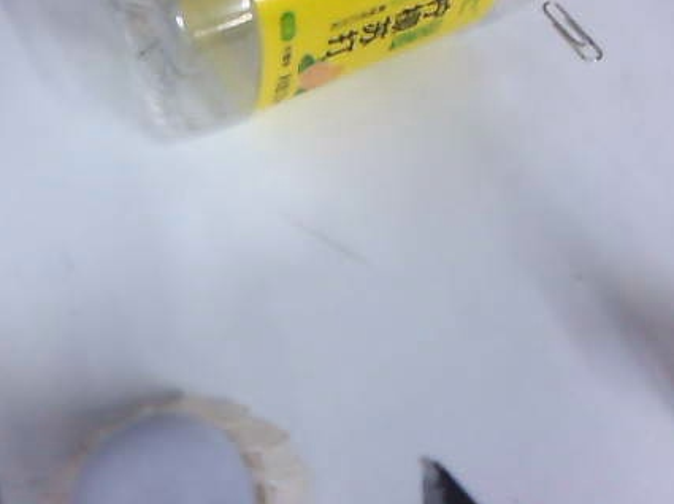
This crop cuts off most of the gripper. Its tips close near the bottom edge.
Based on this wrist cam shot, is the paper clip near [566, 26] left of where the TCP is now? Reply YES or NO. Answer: NO
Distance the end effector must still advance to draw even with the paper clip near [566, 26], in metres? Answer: 0.189 m ahead.
